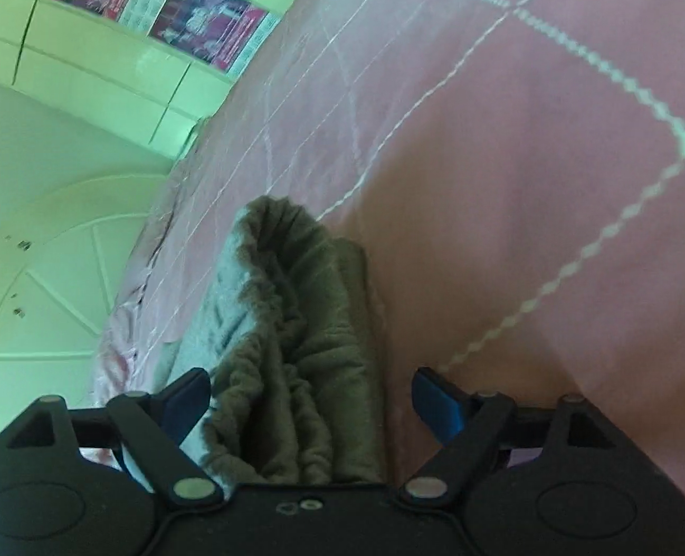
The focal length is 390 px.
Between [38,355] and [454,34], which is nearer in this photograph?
[454,34]

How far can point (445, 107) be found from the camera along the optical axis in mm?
197

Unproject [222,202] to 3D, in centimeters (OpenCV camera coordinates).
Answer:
(-18.5, -11.9, 58.9)

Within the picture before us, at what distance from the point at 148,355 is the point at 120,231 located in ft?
3.418

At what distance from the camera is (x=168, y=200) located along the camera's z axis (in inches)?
50.63

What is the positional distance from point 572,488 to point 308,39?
66.9 centimetres

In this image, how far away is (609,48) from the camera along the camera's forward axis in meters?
0.114

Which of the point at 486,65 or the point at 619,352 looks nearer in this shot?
the point at 619,352

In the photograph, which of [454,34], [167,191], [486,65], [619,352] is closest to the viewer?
[619,352]

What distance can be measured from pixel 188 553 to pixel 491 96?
20.1cm

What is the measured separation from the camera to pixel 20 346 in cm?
97.1

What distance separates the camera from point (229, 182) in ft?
1.956

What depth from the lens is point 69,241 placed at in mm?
1300

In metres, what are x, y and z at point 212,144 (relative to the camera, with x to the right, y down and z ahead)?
(-0.346, -0.363, 0.988)

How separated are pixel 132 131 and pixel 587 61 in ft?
7.369

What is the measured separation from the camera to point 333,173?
0.294m

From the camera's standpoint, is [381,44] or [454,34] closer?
[454,34]

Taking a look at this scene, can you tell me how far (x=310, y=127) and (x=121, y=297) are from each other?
3.053 ft

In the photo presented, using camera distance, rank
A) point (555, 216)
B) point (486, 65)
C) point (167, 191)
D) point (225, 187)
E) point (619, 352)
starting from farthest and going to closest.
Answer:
1. point (167, 191)
2. point (225, 187)
3. point (486, 65)
4. point (555, 216)
5. point (619, 352)

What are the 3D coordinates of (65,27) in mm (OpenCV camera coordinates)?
(-1334, -1259, 1290)

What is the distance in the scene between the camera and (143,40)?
1.472 m

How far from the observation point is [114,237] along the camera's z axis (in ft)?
4.776

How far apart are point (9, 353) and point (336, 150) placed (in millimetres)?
1291
